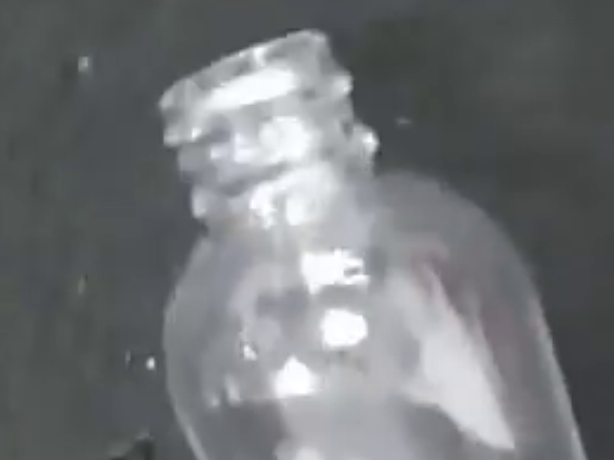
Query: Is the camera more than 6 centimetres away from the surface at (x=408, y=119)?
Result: Yes.
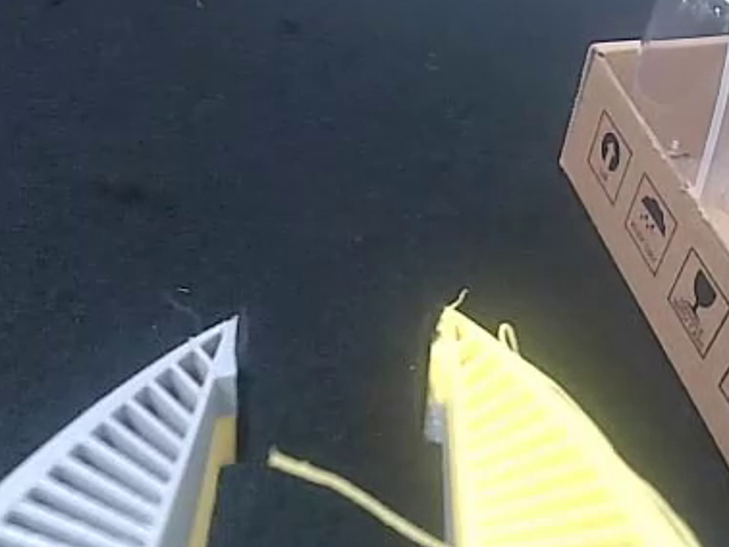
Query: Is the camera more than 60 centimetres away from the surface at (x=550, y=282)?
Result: No.
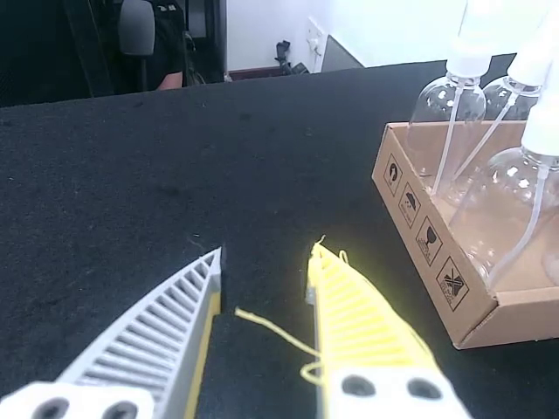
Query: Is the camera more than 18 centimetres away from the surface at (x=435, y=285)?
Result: Yes.
